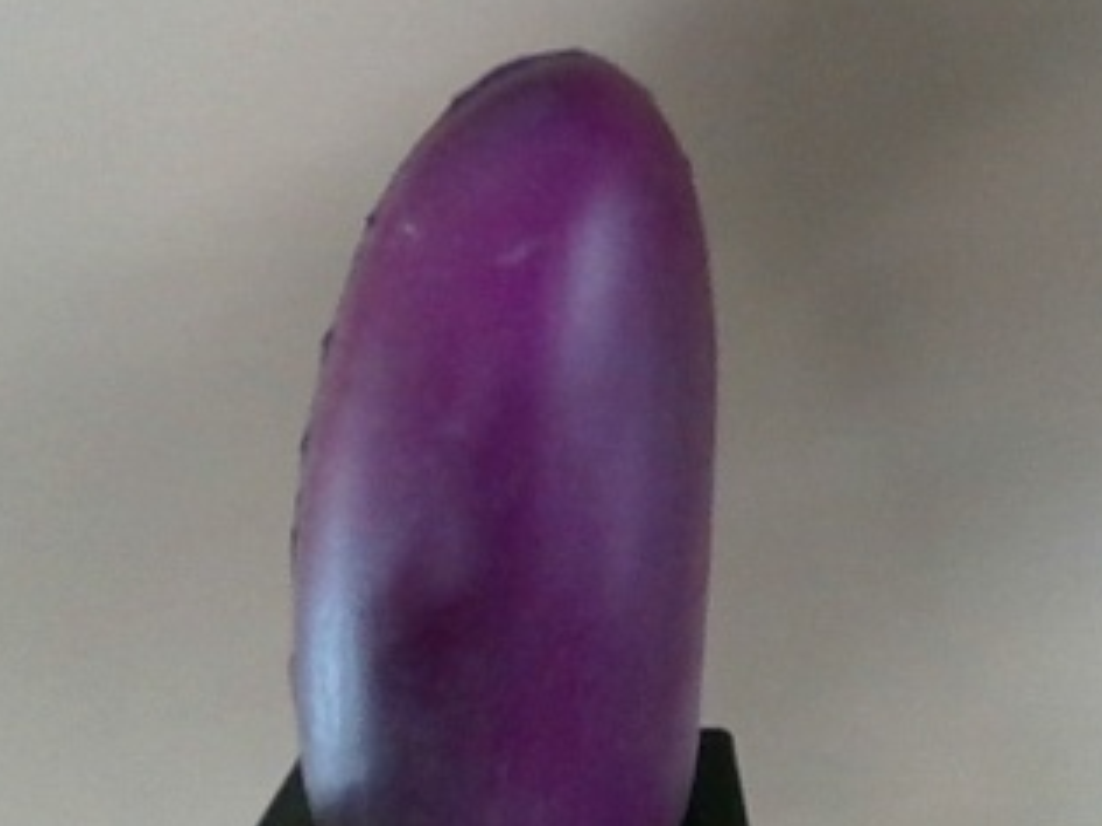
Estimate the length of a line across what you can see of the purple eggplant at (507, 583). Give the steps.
Real size ≈ 3.8 cm
Endpoints: (297, 574), (705, 593)
Size in pixels = √((705 - 297)² + (593 - 574)²) = 408 px
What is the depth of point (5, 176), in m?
0.296
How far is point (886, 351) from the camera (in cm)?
30.0
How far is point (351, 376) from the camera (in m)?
0.119
